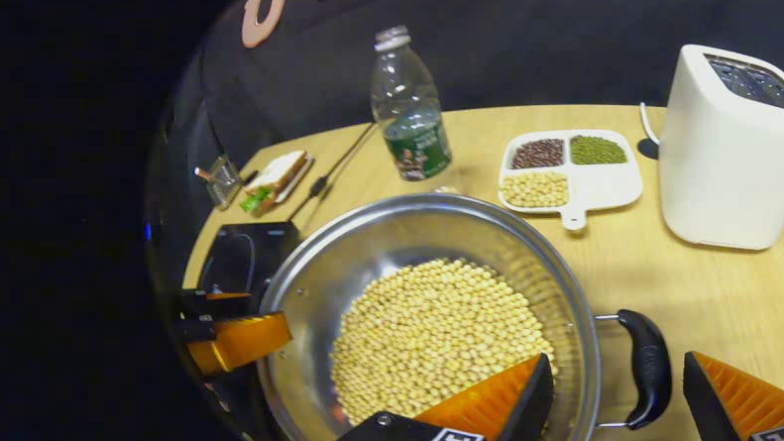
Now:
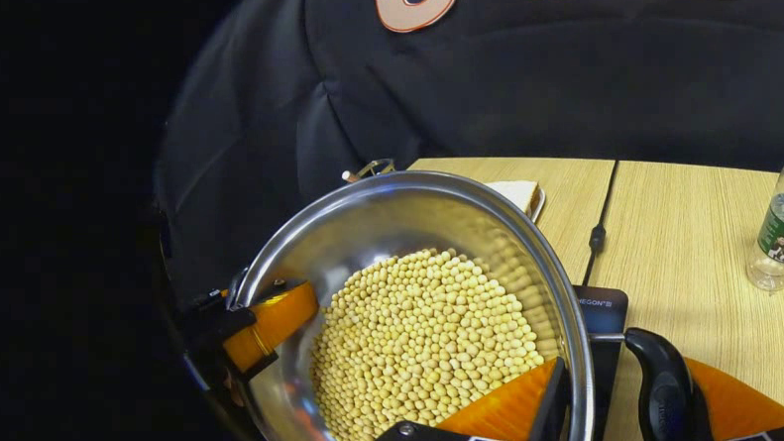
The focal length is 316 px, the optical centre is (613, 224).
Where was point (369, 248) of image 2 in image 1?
moved
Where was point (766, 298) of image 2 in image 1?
hidden
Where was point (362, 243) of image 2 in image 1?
moved
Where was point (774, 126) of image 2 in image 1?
[522, 59]
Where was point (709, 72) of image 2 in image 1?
[454, 24]
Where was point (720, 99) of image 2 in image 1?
[468, 47]
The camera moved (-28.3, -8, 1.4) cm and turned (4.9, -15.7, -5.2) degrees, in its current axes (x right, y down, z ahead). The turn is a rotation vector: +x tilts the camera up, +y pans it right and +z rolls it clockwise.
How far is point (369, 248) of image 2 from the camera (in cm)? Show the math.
Same point in image 1: it moved, so can't triangulate
Depth by eye ~ 18.9 cm
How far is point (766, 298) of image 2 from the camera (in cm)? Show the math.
Same point in image 1: hidden, so can't triangulate
Depth by eye ~ 31.7 cm
